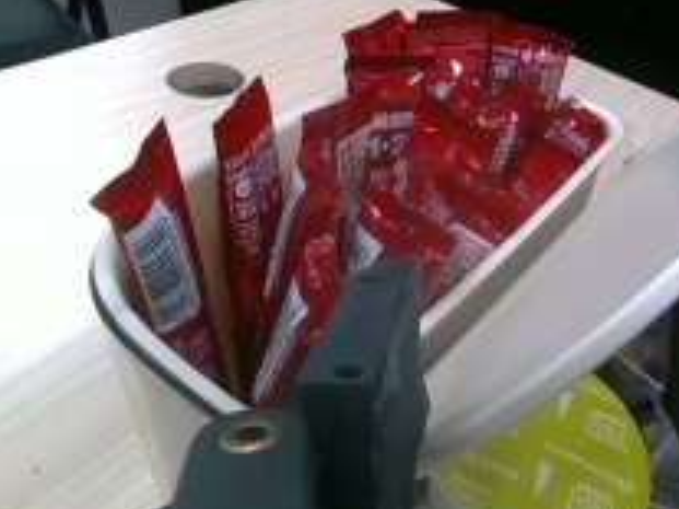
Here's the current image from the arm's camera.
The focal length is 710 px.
From the viewpoint of this shot, is the surface at (70,113) under 100 centimeters away? (yes/no) Answer: Yes
I need the actual distance from the red sachets at (408,155) to the surface at (70,113), not the on-screen one. In cm, please. Just the number. Answer: 33.3
The red sachets at (408,155) is less than 10 centimeters from camera, true? (yes/no) Answer: No
